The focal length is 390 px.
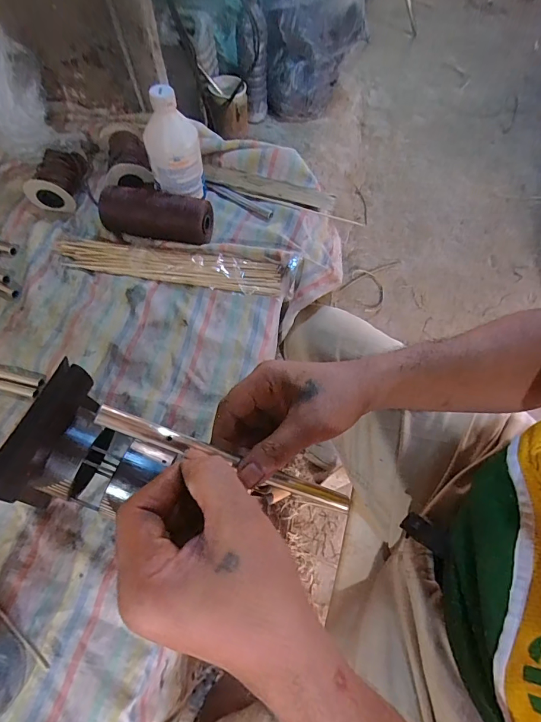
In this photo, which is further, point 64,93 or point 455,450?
point 64,93

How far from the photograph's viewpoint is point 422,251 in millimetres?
1079

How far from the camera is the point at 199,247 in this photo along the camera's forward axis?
554 millimetres

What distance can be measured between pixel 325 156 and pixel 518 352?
2.939 feet

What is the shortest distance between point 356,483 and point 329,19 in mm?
974

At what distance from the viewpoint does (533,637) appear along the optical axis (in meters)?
0.24

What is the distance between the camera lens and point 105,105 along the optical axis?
0.60 metres

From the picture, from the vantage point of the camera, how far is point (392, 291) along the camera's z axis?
41.49 inches

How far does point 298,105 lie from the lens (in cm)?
100.3

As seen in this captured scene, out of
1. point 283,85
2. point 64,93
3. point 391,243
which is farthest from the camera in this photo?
point 391,243

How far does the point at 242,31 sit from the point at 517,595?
1127 millimetres

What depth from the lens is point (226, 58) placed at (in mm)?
948

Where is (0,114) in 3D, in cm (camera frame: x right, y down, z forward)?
(-36.1, -32.9, 51.8)

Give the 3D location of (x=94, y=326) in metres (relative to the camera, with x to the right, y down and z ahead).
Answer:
(-0.227, -0.045, 0.501)

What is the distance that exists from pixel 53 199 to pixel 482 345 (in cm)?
61.0

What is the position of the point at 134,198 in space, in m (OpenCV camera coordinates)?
(-0.189, -0.225, 0.538)

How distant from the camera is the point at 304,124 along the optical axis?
104.4 centimetres

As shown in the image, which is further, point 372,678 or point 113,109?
point 113,109

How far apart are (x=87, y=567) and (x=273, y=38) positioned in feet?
3.54

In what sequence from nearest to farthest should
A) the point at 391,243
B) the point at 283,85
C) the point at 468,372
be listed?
the point at 468,372 → the point at 283,85 → the point at 391,243

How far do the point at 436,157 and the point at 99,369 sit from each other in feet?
3.65

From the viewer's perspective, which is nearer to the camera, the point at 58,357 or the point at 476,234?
the point at 58,357

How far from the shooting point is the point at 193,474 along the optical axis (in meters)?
0.20
